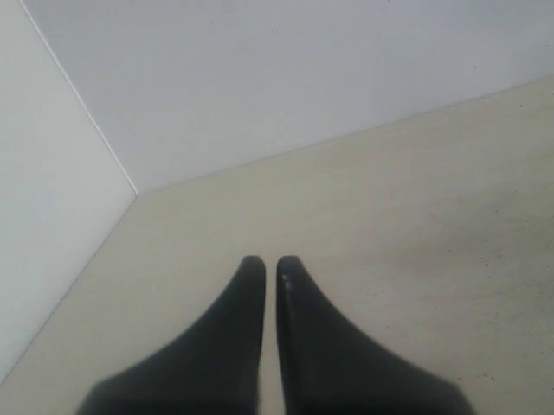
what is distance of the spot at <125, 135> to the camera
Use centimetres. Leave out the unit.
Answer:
61.7
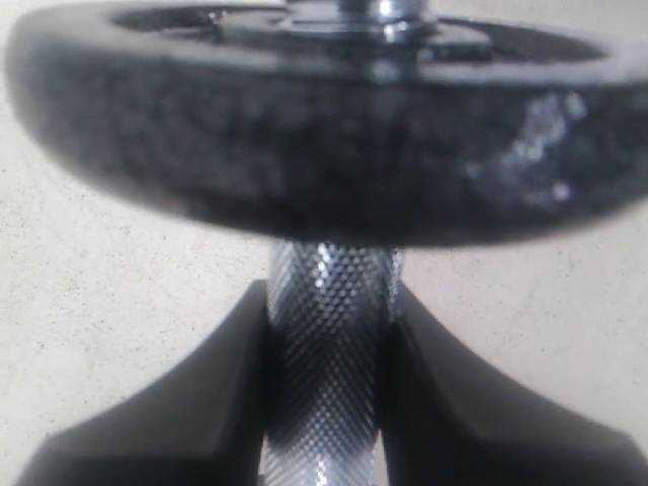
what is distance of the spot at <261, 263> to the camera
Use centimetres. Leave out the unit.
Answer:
19.7
